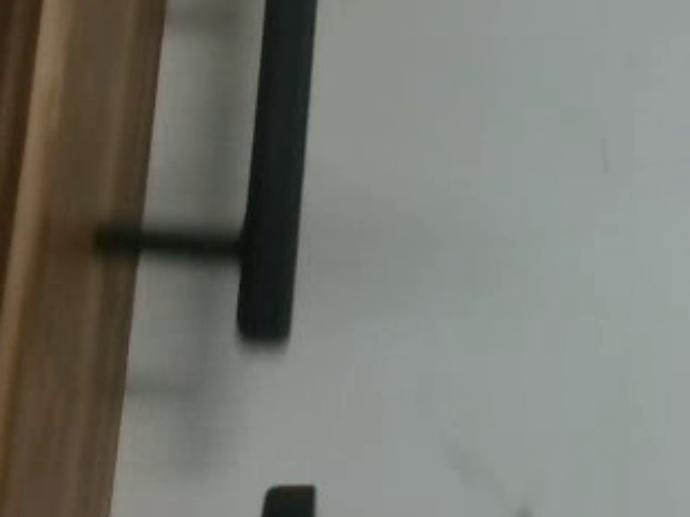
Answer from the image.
What depth does the camera see point (415, 495) at? 41.1 cm, roughly.
What's the camera depth reading for point (555, 458)? 41.3 cm.
Depth of point (196, 453) from the viewer? Estimated at 41.9 cm.
Using depth, how far is point (415, 495) from point (546, 507)? 4.0 cm
What's the z-distance of point (351, 132) from the camera? It's about 44.9 cm away.
What's the camera's distance to point (194, 29)? It's roughly 46.1 cm from the lens.
What's the range from the camera to point (546, 507)? Roughly 40.9 cm from the viewpoint.
